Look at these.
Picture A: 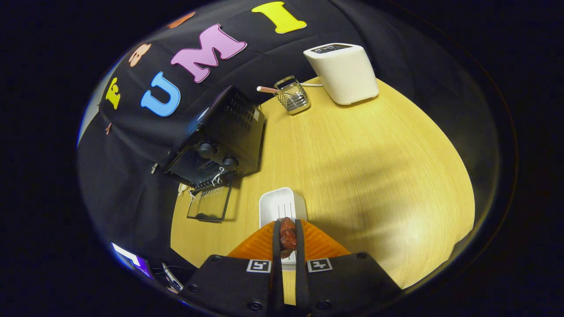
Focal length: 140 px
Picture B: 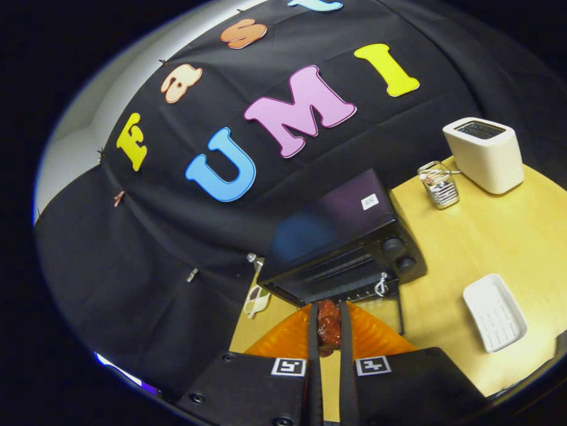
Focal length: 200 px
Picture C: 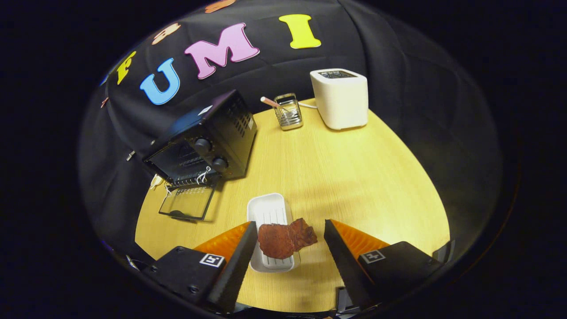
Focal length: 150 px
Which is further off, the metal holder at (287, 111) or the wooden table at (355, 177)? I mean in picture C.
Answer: metal holder
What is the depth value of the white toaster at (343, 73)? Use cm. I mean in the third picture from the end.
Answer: 22.3
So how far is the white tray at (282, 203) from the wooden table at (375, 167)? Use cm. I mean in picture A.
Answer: 17.6
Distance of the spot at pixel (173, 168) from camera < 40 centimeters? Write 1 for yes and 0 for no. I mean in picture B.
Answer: 0
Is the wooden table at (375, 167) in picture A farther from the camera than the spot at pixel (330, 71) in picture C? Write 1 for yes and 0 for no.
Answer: 0
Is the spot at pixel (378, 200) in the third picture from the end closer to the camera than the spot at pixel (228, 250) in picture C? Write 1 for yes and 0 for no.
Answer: 0
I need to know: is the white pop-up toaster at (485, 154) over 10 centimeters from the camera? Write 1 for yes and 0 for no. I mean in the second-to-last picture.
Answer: 1
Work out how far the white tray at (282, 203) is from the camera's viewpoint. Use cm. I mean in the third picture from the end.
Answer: 25.4
